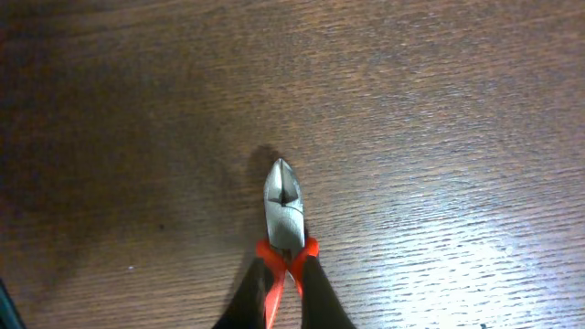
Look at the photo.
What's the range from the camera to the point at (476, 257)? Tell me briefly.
Roughly 111 mm from the viewpoint.
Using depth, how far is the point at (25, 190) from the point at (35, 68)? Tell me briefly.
Just about 44 mm.
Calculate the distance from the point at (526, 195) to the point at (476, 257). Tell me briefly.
About 29 mm, straight-line.
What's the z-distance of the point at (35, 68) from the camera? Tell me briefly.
Approximately 98 mm.
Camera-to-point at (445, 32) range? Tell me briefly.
Close to 97 mm.
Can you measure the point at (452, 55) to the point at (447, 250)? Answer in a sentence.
It's about 70 mm.
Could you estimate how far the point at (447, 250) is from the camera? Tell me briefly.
Close to 111 mm.
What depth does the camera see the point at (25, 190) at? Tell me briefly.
Roughly 106 mm from the viewpoint.
